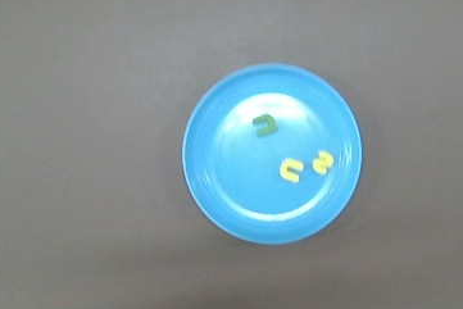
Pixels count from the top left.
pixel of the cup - not visible
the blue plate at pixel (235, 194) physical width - 19.7 cm
